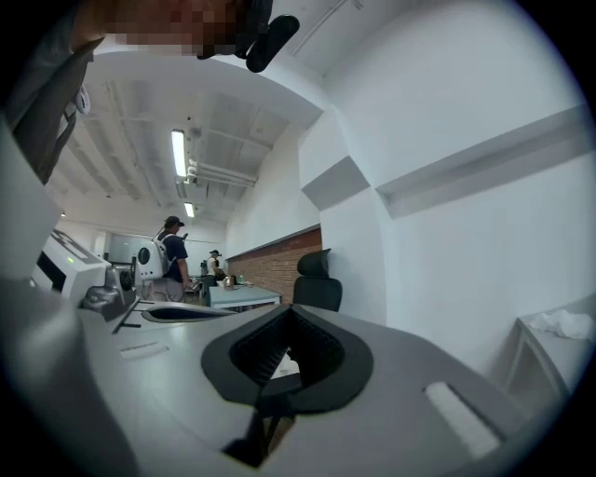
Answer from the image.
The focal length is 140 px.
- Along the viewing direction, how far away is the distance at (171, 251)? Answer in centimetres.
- 127.7 centimetres.
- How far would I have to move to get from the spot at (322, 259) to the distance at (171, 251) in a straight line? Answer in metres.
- 1.644 metres.
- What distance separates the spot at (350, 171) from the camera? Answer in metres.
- 0.708 metres.
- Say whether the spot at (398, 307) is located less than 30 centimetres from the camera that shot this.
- No.
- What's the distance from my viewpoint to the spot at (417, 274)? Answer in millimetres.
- 610 millimetres.
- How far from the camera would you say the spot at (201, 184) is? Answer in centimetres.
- 295.1 centimetres.
